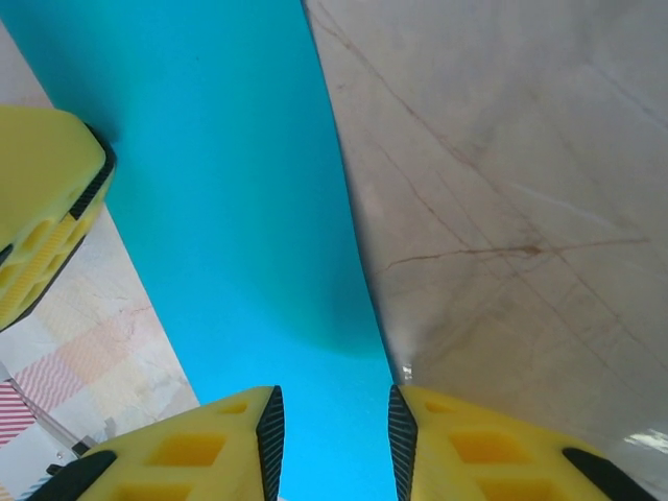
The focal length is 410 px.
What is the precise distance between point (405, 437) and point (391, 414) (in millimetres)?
13

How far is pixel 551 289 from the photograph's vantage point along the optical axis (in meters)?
0.064

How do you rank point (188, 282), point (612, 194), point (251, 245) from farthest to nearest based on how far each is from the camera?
point (188, 282) > point (251, 245) > point (612, 194)

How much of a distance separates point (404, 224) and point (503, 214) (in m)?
0.017

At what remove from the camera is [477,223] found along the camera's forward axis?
0.066 meters

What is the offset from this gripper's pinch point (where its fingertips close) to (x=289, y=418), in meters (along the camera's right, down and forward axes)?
(-0.015, 0.020, 0.044)

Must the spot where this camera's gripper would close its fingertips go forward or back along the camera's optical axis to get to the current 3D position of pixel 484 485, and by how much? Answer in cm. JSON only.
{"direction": "back", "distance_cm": 3.6}

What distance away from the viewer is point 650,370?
61mm

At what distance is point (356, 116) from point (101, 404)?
31.6cm

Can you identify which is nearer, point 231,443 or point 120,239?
point 231,443

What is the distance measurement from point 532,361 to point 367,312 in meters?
0.034

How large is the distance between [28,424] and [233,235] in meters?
0.708

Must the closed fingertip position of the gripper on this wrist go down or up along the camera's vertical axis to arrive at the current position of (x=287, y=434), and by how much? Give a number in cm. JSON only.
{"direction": "down", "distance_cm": 2.9}

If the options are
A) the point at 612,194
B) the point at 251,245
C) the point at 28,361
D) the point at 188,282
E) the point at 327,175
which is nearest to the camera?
the point at 612,194

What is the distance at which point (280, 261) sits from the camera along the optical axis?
0.099 metres

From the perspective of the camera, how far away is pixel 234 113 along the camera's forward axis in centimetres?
8.4

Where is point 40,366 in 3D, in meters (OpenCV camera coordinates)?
(-0.268, 0.107, 0.377)

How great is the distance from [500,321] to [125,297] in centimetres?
15.1

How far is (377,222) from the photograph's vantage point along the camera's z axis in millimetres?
78

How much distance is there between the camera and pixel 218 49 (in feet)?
0.259

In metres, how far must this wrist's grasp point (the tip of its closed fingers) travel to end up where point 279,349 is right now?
0.031

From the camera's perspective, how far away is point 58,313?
24.4 cm

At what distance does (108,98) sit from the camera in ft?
0.353

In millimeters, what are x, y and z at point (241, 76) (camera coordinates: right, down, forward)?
(-17, -34, 79)

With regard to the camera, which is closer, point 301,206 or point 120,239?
point 301,206

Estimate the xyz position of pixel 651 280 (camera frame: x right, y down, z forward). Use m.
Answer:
(0.044, 0.004, 0.056)

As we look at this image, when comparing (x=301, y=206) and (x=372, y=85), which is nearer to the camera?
(x=372, y=85)
